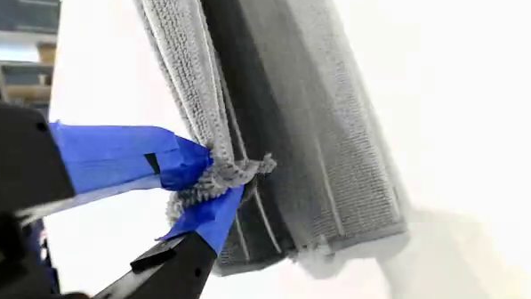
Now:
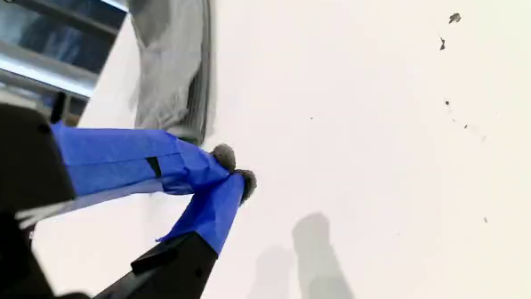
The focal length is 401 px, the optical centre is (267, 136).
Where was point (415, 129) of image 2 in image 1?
out of view
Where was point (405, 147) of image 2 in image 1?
out of view
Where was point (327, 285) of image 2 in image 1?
out of view
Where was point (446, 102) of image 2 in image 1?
out of view
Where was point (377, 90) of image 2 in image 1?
out of view
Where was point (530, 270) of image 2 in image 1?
out of view
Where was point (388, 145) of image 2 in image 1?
out of view
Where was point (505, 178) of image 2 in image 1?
out of view
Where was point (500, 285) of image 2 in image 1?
out of view
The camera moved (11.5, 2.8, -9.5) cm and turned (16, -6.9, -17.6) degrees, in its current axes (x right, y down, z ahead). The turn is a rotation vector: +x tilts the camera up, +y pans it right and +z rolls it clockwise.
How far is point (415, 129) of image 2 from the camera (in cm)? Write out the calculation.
Same point in image 1: out of view, so can't triangulate
Depth ≈ 13.2 cm
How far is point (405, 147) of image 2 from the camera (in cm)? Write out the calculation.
Same point in image 1: out of view, so can't triangulate
Depth ≈ 13.4 cm
